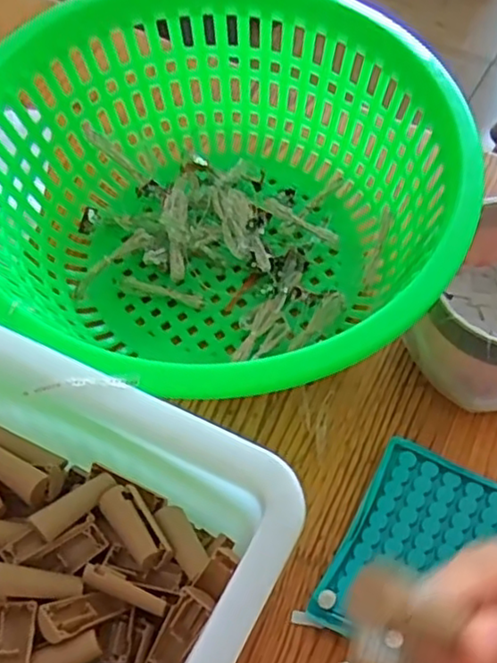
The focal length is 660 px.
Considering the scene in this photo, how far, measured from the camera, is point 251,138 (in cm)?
57.9

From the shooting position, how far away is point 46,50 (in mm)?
495

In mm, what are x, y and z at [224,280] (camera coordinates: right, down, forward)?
(-17, -37, 517)

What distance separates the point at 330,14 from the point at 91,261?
0.810 feet

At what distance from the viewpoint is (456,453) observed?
44.0cm

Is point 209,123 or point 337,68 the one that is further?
point 209,123

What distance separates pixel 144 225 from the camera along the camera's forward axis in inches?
20.68

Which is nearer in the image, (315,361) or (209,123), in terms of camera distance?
(315,361)

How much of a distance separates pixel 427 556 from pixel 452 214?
0.211 metres

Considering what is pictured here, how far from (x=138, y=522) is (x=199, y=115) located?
348 mm

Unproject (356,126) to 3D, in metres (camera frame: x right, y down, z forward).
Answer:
(0.085, -0.157, 0.531)

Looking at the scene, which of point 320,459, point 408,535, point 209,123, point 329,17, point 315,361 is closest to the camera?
point 315,361

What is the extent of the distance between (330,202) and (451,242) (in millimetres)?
164

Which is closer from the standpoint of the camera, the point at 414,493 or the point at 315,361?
the point at 315,361

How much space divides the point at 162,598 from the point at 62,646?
53mm

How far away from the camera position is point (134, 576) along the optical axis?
14.09 inches

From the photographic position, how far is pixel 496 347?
387mm

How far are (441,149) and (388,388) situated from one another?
16.4 centimetres

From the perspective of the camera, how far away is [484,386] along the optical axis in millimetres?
426

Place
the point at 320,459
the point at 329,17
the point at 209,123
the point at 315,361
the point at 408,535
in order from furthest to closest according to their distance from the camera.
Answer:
the point at 209,123
the point at 329,17
the point at 320,459
the point at 408,535
the point at 315,361

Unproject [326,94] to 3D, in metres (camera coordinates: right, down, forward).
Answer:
(0.062, -0.181, 0.538)

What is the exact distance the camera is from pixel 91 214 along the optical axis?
20.74 inches

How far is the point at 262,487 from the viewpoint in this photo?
1.024 feet
